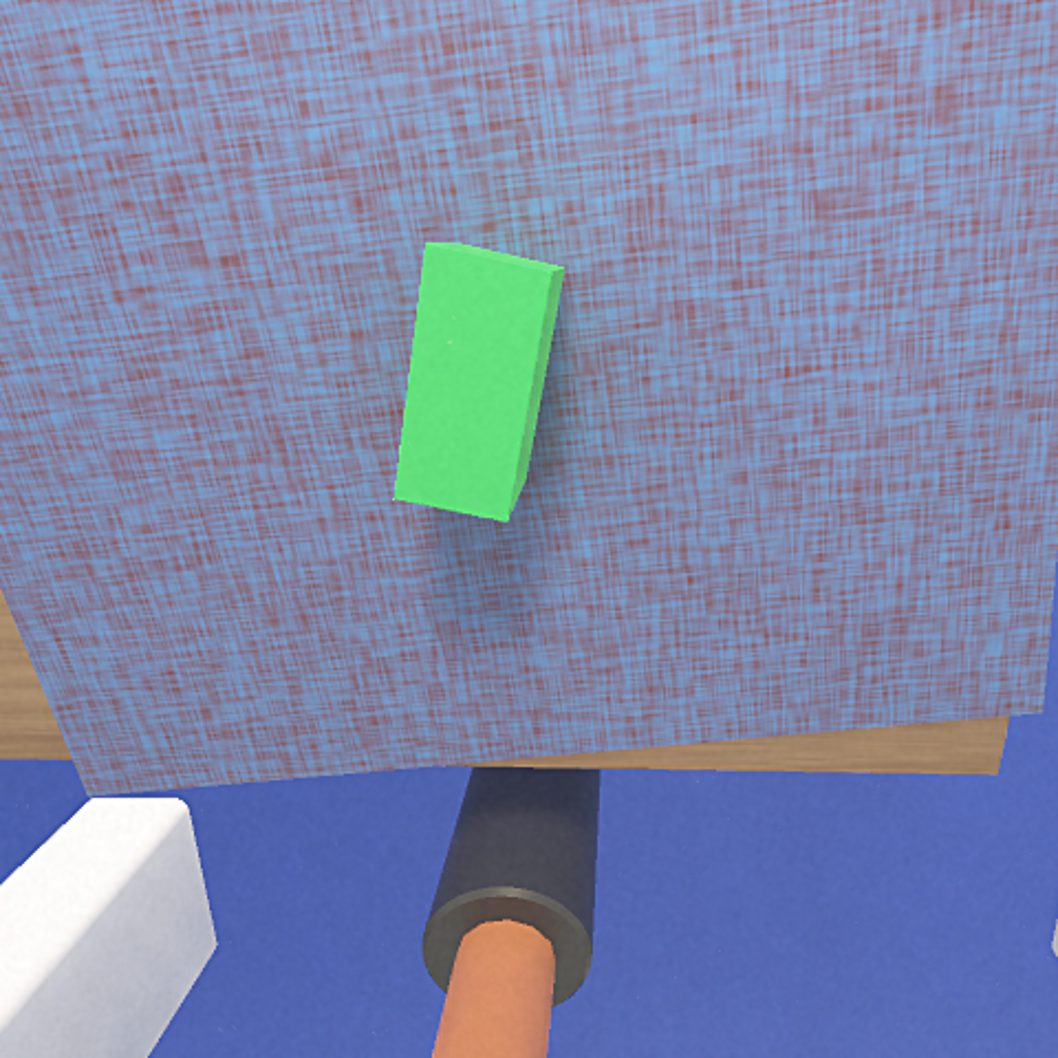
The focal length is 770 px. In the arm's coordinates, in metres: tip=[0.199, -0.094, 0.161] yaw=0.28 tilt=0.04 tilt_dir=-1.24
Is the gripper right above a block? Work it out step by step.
Block: at (474, 378)
Spot straight below the gripper: (625, 411)
Error right in the picture ≈ -0.051 m
Error up in the picture ≈ 0.024 m
Picture right, in the arm's axes = (cos(yaw), sin(yaw)) = (cos(0.28), sin(0.28)) = (0.961, 0.276)
Picture up, in the arm's axes = (-sin(yaw), cos(yaw)) = (-0.276, 0.961)
Move = error right × picture right + error up × picture up = -0.051 × (0.961, 0.276) + 0.024 × (-0.276, 0.961) = (-0.056, 0.009) m
Target = tip + move = (0.199, -0.094) + (-0.056, 0.009) = (0.143, -0.085) m
Distance to move = √((-0.056)² + 0.009²) = 0.057 m
Lined up (within 0.02 m)? 0.057 ≥ 0.02, so no
